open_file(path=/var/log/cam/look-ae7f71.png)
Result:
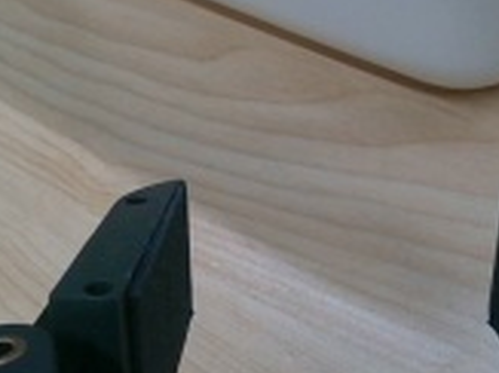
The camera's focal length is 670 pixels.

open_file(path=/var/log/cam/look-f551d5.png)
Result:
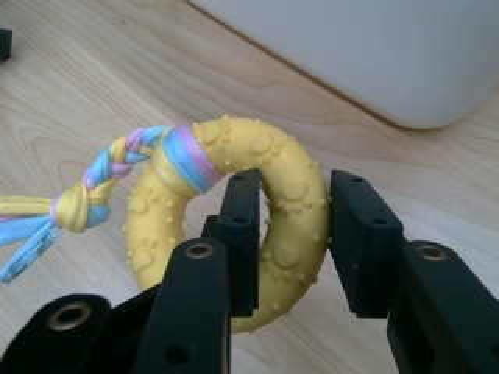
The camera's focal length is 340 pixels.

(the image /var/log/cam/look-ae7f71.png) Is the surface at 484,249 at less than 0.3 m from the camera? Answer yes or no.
yes

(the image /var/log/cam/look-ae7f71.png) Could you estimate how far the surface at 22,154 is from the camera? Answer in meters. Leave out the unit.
0.247

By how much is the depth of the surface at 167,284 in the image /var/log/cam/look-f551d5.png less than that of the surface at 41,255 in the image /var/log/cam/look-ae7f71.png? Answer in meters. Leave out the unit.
0.155

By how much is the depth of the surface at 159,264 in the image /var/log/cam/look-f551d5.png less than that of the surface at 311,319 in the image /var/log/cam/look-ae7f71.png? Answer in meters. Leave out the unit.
0.080

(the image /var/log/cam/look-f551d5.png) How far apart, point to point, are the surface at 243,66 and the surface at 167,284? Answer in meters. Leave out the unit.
0.196

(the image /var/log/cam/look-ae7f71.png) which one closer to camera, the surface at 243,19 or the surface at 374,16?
surface at 374,16

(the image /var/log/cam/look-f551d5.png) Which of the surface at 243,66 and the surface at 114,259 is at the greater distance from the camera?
surface at 243,66

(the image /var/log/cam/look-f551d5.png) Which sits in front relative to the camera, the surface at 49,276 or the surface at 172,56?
surface at 49,276

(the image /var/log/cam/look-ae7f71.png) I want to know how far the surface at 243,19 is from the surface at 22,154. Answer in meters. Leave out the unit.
0.098

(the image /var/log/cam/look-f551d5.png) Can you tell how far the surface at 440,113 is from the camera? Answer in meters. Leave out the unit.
0.167

